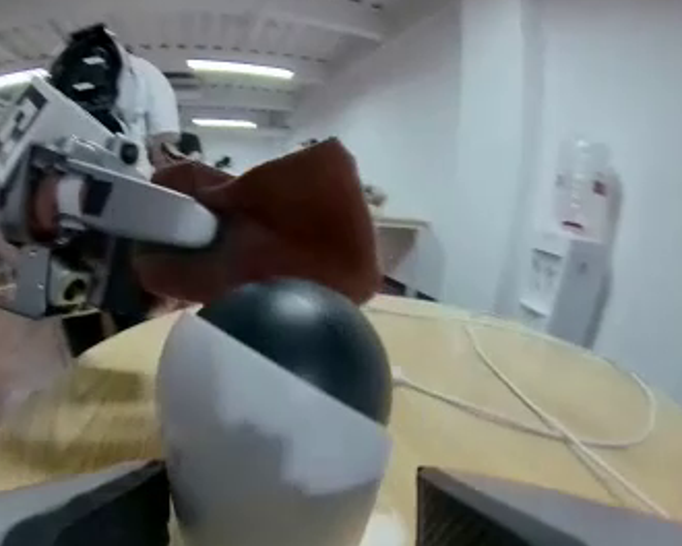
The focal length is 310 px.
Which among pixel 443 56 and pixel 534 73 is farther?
pixel 443 56

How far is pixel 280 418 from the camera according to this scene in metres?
0.058

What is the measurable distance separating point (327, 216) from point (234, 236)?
0.049 meters

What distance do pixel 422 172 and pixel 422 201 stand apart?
23.4 centimetres

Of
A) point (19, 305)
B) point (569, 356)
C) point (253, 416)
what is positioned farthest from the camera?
point (569, 356)

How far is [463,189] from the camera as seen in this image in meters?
2.072

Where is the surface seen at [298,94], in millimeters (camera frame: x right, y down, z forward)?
(-575, -2781, 4632)

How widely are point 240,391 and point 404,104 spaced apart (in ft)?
10.017

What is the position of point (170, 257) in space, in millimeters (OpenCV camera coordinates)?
(-95, -11, 162)

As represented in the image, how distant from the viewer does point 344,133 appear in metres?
3.621

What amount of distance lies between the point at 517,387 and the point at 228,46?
510.4cm

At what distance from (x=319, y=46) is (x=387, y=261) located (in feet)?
10.014

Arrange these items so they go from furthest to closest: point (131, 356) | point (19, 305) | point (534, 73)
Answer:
point (534, 73)
point (131, 356)
point (19, 305)

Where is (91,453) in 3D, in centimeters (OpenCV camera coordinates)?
(-14.2, 10.3, 12.8)

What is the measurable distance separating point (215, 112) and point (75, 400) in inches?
239.12

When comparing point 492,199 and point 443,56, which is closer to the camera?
point 492,199

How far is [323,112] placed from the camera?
399.5 centimetres

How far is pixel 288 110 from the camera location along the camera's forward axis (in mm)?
5406

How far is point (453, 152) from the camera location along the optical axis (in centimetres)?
223.0

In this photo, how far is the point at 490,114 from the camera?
179.0cm

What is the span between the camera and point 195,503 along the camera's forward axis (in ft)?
0.195

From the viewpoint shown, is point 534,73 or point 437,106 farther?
point 437,106

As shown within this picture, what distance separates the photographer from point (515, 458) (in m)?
0.163
